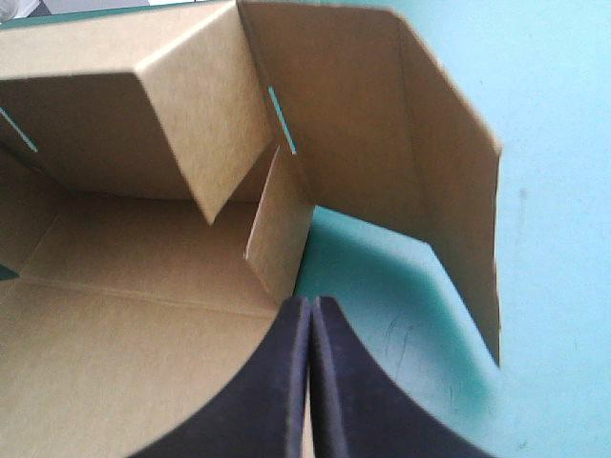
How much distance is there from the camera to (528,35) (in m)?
0.50

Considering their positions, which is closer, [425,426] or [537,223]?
[425,426]

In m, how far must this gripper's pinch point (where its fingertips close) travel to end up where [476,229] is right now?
0.14

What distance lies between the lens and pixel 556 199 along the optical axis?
14.41 inches

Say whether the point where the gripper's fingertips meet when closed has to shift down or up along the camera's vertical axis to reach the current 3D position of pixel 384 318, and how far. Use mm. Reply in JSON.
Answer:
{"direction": "down", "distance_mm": 47}

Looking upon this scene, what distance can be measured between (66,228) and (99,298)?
105 mm

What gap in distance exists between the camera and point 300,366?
0.09 meters

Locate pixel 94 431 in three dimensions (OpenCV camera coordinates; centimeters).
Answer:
(-14.8, 15.9, 33.7)

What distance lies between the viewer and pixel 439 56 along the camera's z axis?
20.49 inches

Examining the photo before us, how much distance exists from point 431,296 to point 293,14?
21.2 cm

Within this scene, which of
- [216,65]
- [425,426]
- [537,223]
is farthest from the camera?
[537,223]

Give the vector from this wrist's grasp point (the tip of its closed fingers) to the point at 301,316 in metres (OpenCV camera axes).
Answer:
(-0.002, -0.008, -0.018)

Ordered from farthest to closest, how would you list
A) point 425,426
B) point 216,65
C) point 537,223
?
1. point 537,223
2. point 216,65
3. point 425,426

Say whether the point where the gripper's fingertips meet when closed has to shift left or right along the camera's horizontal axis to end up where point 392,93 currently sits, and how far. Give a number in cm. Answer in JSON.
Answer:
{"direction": "right", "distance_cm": 4.7}

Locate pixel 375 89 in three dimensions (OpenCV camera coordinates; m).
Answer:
(0.039, -0.065, 0.261)

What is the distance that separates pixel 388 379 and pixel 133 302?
1.165 feet

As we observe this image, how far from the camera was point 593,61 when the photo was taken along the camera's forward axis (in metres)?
0.46

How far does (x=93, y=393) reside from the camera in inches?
14.02

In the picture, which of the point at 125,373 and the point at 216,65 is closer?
the point at 216,65

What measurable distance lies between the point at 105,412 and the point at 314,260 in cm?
18.9

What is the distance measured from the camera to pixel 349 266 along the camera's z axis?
0.37 m

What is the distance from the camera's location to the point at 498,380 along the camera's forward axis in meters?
0.29

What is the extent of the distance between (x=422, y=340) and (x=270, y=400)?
268 millimetres

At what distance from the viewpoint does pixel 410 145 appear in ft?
0.93

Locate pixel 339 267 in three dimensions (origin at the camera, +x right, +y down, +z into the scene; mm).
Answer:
(28, 48, 373)

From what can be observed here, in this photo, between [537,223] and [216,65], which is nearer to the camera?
[216,65]

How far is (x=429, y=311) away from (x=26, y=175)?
0.38 metres
